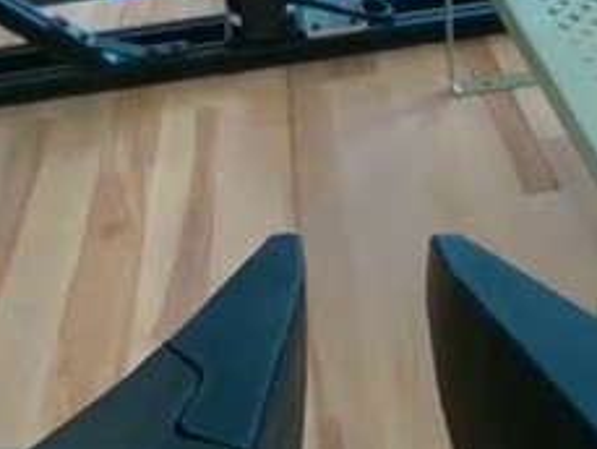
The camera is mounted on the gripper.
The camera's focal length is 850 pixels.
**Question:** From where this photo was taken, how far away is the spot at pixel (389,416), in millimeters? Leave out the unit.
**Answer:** 420

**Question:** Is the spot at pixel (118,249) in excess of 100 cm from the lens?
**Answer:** no

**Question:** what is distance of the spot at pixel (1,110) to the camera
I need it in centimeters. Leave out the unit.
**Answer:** 69.7

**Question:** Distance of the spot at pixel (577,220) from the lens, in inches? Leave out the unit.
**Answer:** 19.8

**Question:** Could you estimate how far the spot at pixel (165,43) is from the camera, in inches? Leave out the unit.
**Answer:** 28.0

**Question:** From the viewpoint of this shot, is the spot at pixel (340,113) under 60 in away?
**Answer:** yes

